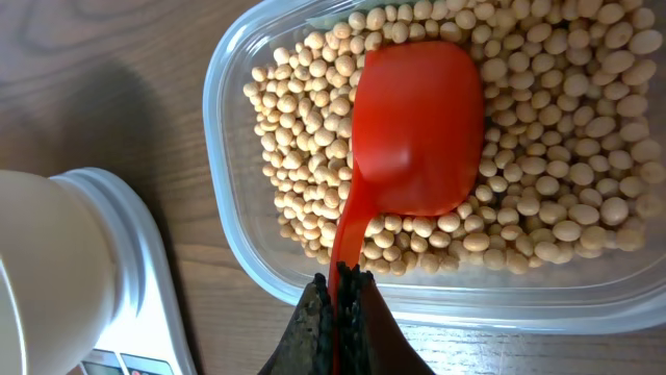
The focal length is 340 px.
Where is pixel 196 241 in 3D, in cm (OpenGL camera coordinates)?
(-10.2, -4.2, -25.7)

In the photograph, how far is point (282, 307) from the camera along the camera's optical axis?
0.230 m

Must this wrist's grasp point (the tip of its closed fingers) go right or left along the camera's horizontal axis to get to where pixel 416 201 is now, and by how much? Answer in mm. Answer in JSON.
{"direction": "right", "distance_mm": 29}

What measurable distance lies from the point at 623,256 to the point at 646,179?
0.073 feet

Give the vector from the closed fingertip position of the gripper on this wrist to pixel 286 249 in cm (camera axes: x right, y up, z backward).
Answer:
(-1.8, 0.8, -4.7)

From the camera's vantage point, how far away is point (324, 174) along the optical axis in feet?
0.446

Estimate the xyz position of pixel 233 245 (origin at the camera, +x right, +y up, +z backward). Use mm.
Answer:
(-40, -25, -140)

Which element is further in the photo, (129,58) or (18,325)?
(129,58)

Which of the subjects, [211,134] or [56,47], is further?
[56,47]

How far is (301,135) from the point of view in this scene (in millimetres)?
138

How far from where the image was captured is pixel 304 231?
14.0cm

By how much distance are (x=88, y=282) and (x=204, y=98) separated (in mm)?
163

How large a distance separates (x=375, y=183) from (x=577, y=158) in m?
0.062

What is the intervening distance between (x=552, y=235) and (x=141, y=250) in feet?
0.846

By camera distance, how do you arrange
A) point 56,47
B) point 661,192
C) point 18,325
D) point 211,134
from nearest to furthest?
1. point 661,192
2. point 211,134
3. point 18,325
4. point 56,47

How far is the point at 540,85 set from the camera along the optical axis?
0.348 feet

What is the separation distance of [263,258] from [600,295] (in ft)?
0.366

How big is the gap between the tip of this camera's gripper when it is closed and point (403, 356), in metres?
0.039

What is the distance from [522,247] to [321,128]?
0.083 metres

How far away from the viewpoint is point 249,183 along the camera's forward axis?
0.466 feet

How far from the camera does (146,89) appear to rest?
255 mm

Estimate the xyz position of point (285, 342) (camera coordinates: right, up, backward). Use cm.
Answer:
(-0.9, -3.1, -6.7)

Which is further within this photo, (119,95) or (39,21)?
(39,21)

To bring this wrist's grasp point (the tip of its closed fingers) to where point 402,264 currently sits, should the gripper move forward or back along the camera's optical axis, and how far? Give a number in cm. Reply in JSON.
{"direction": "forward", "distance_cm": 2.9}

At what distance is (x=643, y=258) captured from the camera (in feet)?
0.294

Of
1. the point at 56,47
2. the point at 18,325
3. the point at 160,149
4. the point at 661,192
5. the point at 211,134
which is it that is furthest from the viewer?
the point at 56,47

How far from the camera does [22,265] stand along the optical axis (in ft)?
0.595
